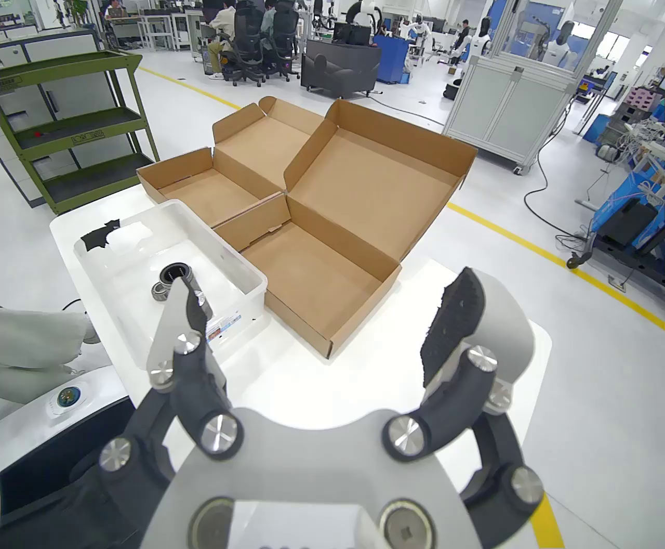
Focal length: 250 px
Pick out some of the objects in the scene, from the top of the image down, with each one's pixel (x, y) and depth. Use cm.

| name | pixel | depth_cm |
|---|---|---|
| blue box | [394, 50] | 370.5 |
| black office chair | [282, 54] | 363.5 |
| black office chair | [245, 60] | 336.5 |
| dark gray armchair | [343, 70] | 302.8 |
| open brown cardboard box | [265, 137] | 71.5 |
| open brown cardboard box | [366, 184] | 52.2 |
| open brown cardboard box | [217, 187] | 68.5 |
| green utility cart | [63, 193] | 132.5 |
| clear plastic bin | [124, 272] | 48.7 |
| metal bearing | [159, 292] | 44.9 |

